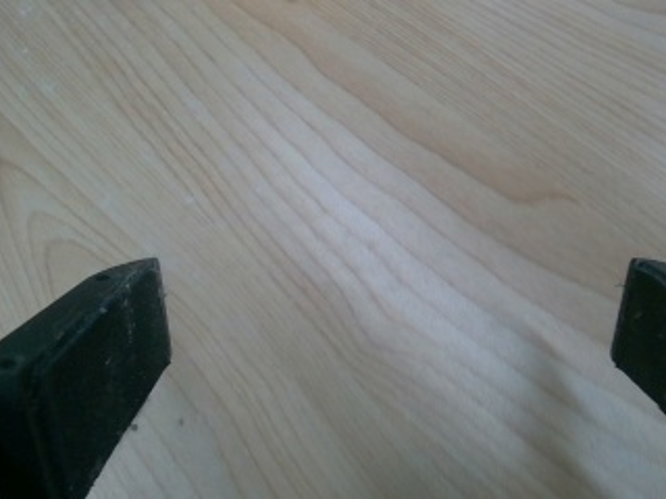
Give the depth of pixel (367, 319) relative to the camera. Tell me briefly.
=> Pixel (367, 319) is at a depth of 12.9 cm.
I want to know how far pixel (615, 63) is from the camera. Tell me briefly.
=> Measured from the camera, pixel (615, 63) is 15.5 cm away.
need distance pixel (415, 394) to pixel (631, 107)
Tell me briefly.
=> The direct distance between pixel (415, 394) and pixel (631, 107) works out to 12.0 cm.
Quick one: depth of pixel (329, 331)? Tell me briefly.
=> From the viewpoint of this photo, pixel (329, 331) is 12.9 cm away.
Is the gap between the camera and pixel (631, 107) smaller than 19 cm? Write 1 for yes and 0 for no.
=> 1
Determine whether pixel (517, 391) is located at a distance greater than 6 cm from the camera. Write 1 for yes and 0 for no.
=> 1
